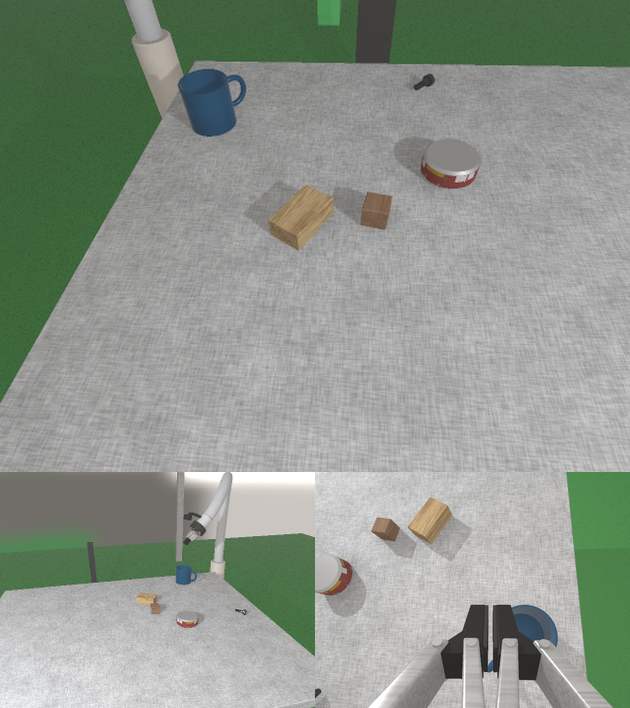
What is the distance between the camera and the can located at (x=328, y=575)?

0.383 m

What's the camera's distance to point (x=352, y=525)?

0.454 m

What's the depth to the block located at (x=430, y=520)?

0.370 m

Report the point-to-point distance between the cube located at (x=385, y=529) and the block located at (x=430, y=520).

0.099 m

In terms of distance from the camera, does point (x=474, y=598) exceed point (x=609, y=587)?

no

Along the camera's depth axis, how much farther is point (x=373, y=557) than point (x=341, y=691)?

0.066 m

